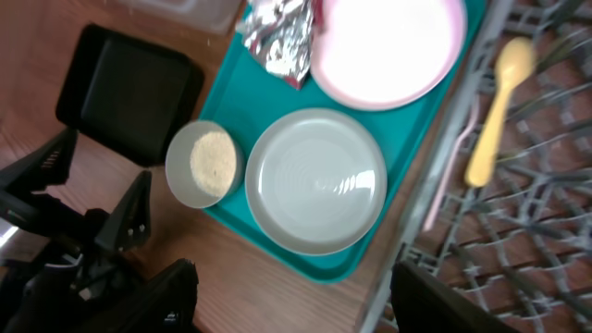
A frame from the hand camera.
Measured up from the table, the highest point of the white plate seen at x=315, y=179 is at 0.7 inches.
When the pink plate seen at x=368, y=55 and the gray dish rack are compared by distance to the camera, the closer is the gray dish rack.
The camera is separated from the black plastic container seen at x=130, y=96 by 21.0 inches.
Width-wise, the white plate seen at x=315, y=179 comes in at 7.4 inches.
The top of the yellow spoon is 2.1 inches above the table.
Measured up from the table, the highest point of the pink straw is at 1.9 inches.
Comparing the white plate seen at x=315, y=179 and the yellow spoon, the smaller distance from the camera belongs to the yellow spoon.
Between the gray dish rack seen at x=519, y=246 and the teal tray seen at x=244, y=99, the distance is 15.3 inches.
